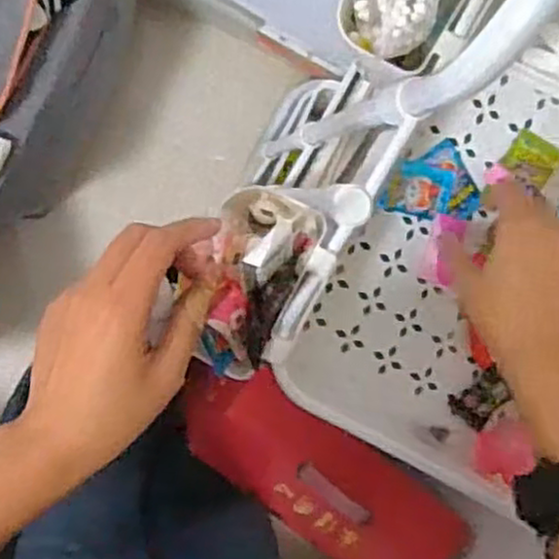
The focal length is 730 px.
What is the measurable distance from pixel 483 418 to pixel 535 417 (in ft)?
0.436

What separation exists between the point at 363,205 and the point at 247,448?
531 mm

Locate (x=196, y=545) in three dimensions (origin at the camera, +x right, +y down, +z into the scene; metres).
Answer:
(-0.074, 0.234, 0.644)

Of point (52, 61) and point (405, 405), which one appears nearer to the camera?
point (405, 405)

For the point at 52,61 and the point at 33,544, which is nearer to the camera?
the point at 33,544

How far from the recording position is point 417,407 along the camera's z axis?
508mm

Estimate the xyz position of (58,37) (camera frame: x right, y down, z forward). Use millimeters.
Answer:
(-249, -272, 801)

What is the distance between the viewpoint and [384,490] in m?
0.891

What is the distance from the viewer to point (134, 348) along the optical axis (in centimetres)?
31.7

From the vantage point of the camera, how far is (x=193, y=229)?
33.3 cm

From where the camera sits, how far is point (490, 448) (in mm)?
507

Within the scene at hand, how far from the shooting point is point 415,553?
0.908 meters

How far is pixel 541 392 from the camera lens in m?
0.385

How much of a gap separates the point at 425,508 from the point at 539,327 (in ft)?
1.855

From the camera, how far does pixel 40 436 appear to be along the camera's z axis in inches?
12.17

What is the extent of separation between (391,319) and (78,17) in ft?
1.726

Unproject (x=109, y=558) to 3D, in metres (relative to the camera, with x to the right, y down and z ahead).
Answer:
(-0.131, 0.213, 0.556)

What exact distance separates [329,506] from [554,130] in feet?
1.813

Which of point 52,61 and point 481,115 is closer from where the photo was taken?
point 481,115

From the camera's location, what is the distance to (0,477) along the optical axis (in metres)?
0.303

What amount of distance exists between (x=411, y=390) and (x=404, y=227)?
11.1 centimetres
